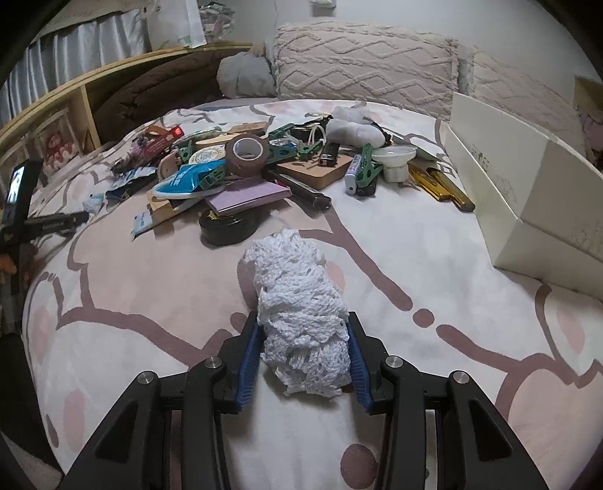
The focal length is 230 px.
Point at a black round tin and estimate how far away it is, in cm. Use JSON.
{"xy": [228, 225], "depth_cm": 16.5}
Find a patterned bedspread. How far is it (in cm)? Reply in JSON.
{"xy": [143, 286], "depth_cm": 13.9}
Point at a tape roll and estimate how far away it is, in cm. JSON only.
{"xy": [246, 155], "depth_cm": 20.8}
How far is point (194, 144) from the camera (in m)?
0.293
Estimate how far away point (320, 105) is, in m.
0.426
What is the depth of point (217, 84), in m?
0.751
